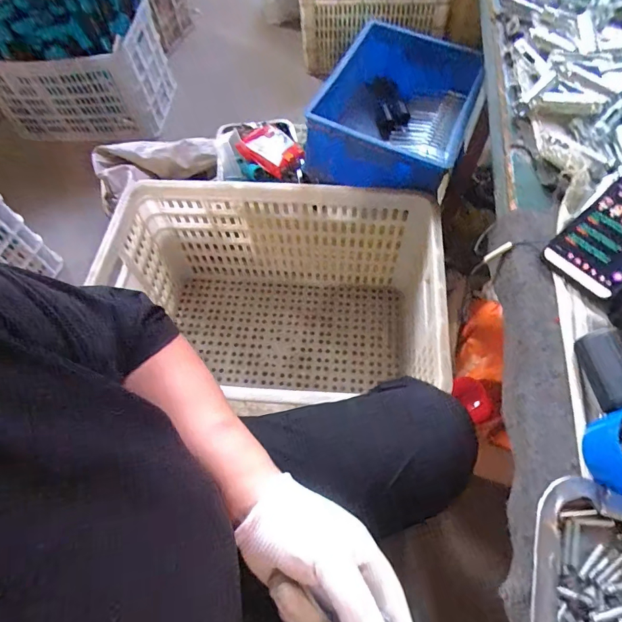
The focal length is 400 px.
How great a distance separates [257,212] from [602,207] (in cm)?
67.0

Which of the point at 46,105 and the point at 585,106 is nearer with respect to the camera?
the point at 585,106

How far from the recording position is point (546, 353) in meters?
0.37

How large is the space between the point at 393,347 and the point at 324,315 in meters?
0.20

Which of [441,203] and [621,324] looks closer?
[621,324]

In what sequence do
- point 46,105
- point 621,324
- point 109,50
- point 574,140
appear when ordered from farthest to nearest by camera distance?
point 46,105, point 109,50, point 574,140, point 621,324

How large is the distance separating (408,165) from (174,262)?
65.5 cm

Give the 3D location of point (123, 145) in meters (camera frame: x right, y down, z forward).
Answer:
(-0.493, -0.436, 1.061)

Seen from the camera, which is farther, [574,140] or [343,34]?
[343,34]

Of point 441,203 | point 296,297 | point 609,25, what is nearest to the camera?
point 609,25

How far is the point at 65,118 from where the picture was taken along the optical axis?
151.7 cm

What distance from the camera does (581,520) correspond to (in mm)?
293

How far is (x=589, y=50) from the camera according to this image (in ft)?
1.80

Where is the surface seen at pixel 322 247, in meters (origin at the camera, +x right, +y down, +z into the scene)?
(0.028, -0.158, 1.007)

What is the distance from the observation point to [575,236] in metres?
0.41

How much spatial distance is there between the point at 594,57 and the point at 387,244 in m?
0.50

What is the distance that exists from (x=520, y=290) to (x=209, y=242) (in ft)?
2.62

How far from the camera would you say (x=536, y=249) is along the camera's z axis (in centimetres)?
41.8

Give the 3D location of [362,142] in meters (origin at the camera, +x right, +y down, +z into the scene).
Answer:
(0.102, -0.330, 0.794)

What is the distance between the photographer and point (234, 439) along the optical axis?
31.9cm

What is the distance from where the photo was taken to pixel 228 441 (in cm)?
31.7

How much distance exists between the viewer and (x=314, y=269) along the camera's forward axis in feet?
3.61

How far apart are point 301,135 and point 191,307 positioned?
0.54m
